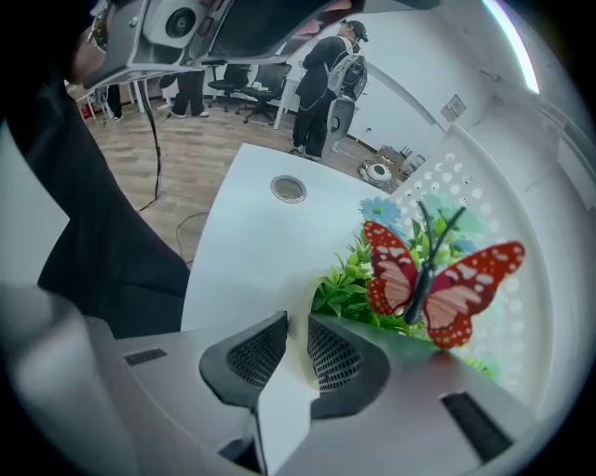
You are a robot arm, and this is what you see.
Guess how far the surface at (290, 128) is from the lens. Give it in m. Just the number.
2.01

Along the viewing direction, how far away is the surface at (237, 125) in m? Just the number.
1.69

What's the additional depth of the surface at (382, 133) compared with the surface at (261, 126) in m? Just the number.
0.46

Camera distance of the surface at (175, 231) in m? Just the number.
0.95

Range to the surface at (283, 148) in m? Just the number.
1.73

